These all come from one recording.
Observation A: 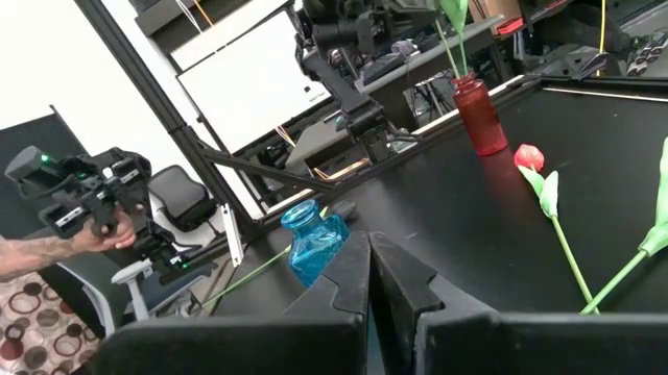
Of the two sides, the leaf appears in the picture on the right.
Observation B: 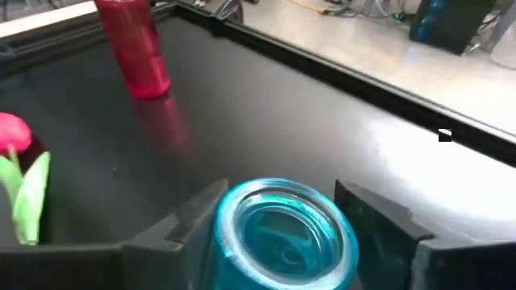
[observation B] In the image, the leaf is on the left.
